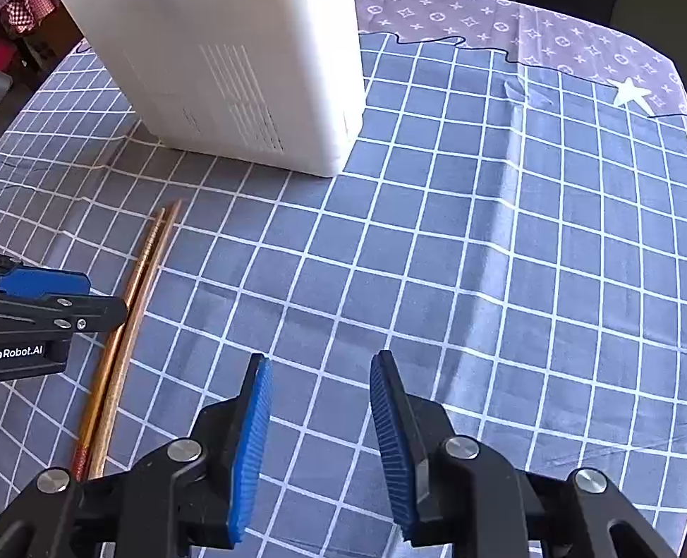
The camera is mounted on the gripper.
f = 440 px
Prompt: Is the holder seen at column 235, row 32 nearer than 30 centimetres to the camera or not?
Response: yes

Prompt: Which is further off, the spot at pixel column 46, row 175 or the table seen at column 531, row 257?
Response: the spot at pixel column 46, row 175

Prompt: What's the camera's distance to the chopsticks seen at column 140, row 293 (cm)?
Response: roughly 22.2 centimetres

Prompt: From where this photo was taken, how far away is the spot at pixel column 551, row 350 (cm)?
Response: roughly 18.9 centimetres

Prompt: Tell me the distance from the viewpoint to the spot at pixel column 628, row 429. Measure in cm.
Response: roughly 16.8 centimetres

Prompt: camera to the spot at pixel column 462, row 166 distance pls
Measure in cm.
Response: roughly 23.5 centimetres

Prompt: Which is the closer of the two, the spot at pixel column 326, row 551 or the spot at pixel column 211, row 337?
Response: the spot at pixel column 326, row 551

Prompt: What is the depth value of the spot at pixel column 269, row 173 (cm)?
Response: roughly 25.0 centimetres

